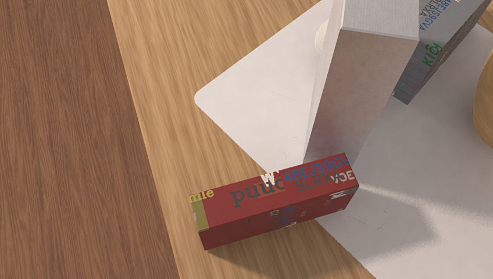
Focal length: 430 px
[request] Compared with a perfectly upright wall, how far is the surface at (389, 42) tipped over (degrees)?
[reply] 0°
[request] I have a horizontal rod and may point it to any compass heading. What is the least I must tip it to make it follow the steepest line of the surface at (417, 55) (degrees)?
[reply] 90°
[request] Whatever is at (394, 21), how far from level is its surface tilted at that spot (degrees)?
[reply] 0°
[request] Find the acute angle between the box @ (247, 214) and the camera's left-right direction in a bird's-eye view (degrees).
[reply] 17°
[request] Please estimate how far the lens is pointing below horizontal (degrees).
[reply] 62°
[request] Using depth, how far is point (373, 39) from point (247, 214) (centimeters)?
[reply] 12.4 centimeters
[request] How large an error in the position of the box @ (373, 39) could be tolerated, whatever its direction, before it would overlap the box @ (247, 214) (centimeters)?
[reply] 0.5 centimeters
